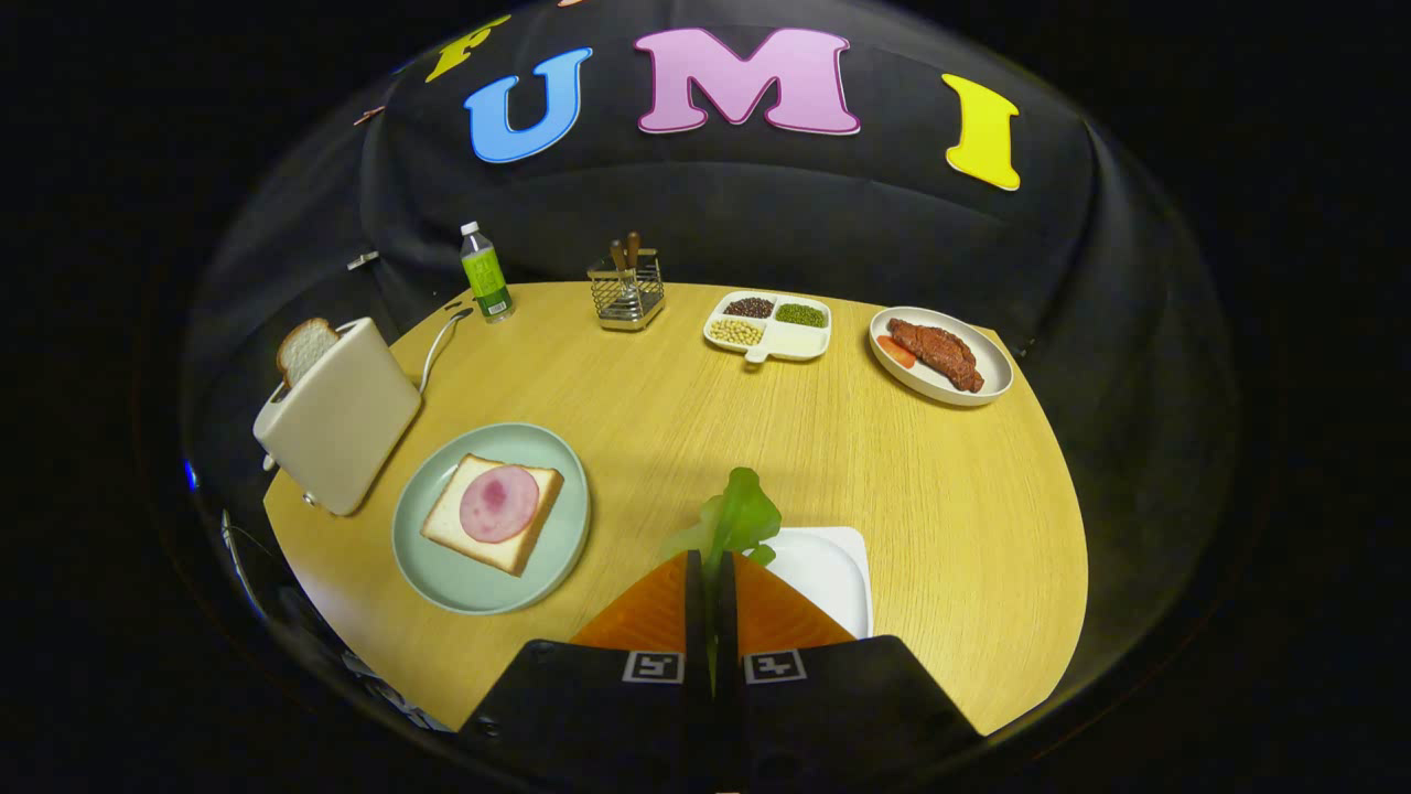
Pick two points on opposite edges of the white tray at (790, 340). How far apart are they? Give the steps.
Actual span ≈ 17.1 cm
Edges: (705, 320), (830, 337)
Span in the image = √((830 − 705)² + (337 − 320)²) = 126 px
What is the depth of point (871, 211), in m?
0.49
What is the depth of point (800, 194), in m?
0.50
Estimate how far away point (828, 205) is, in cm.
50.3
